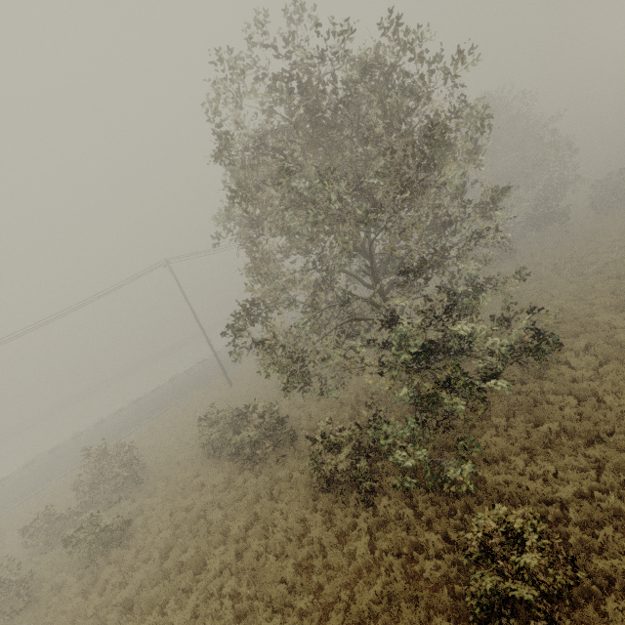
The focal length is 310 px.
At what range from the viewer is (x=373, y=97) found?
7148 millimetres

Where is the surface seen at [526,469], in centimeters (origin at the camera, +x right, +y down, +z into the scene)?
(640, 468, 933)

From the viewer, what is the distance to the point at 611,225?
2591 centimetres

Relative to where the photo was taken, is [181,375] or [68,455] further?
[181,375]

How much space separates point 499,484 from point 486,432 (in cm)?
199

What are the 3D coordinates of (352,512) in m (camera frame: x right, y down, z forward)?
(1.35, 6.83, 10.69)

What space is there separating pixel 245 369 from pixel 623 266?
95.6 feet

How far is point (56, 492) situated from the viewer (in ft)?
74.1

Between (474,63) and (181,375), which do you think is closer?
(474,63)

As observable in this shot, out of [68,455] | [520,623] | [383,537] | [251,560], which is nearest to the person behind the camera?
[520,623]

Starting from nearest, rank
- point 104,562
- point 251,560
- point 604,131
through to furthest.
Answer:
point 251,560, point 104,562, point 604,131

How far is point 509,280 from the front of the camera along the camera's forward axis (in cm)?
1378

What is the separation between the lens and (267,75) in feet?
26.1

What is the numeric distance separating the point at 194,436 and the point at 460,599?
58.6ft

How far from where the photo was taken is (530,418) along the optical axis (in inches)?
444

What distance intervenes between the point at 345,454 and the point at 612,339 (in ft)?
41.2

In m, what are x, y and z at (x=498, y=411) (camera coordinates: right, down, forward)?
(7.09, 3.78, 11.91)

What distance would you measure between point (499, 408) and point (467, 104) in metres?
10.4

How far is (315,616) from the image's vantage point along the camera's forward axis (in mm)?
8305

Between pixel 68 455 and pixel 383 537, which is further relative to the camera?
pixel 68 455

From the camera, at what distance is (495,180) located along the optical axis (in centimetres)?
2962

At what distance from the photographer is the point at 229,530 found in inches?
496
